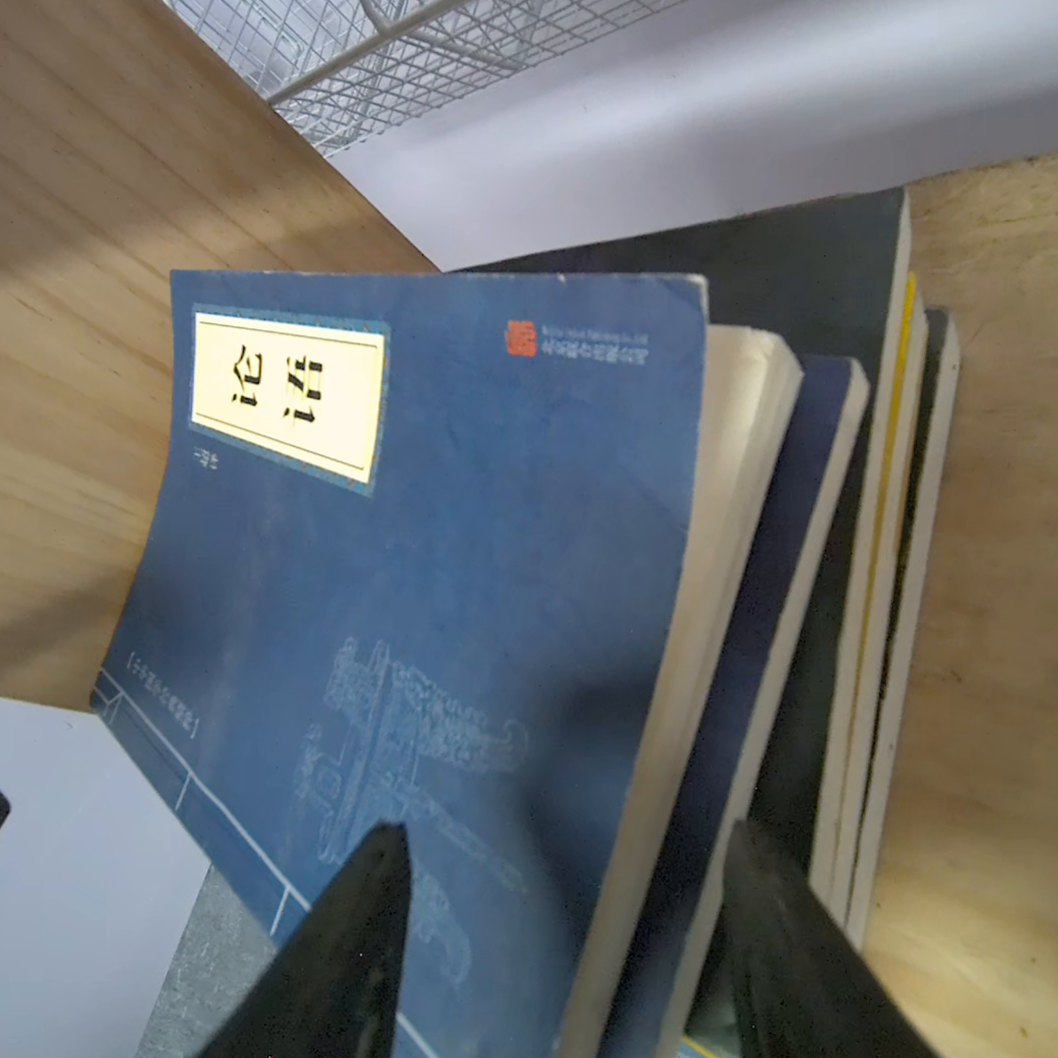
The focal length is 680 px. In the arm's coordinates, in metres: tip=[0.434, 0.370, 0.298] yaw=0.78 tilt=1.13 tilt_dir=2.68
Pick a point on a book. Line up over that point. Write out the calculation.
Book: pixel (469, 464)
Spot straight below the gripper: (570, 857)
Error right in the picture ≈ -0.012 m
Error up in the picture ≈ 0.059 m
Picture right, in the arm's axes = (cos(yaw), sin(yaw)) = (cos(0.78), sin(0.78)) = (0.711, 0.703)
Picture up, in the arm's axes = (-sin(yaw), cos(yaw)) = (-0.703, 0.711)
Move = error right * picture right + error up * picture up = -0.012 * (0.711, 0.703) + 0.059 * (-0.703, 0.711) = (-0.050, 0.034) m
Goal = tip + move = (0.434, 0.370) + (-0.050, 0.034) = (0.384, 0.404) m
Distance to move = sqrt((-0.050)^2 + 0.034^2) = 0.060 m
Lined up already (within 0.02 m)? 0.060 >= 0.02, so no
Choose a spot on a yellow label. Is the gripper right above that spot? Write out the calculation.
Yellow label: pixel (289, 381)
Spot straight below the gripper: (570, 857)
Error right in the picture ≈ -0.071 m
Error up in the picture ≈ 0.102 m
Picture right, in the arm's axes = (cos(yaw), sin(yaw)) = (cos(0.78), sin(0.78)) = (0.711, 0.703)
Picture up, in the arm's axes = (-sin(yaw), cos(yaw)) = (-0.703, 0.711)
Move = error right * picture right + error up * picture up = -0.071 * (0.711, 0.703) + 0.102 * (-0.703, 0.711) = (-0.122, 0.023) m
Goal = tip + move = (0.434, 0.370) + (-0.122, 0.023) = (0.312, 0.393) m
Distance to move = sqrt((-0.122)^2 + 0.023^2) = 0.124 m
Lined up (within 0.02 m)? 0.124 >= 0.02, so no
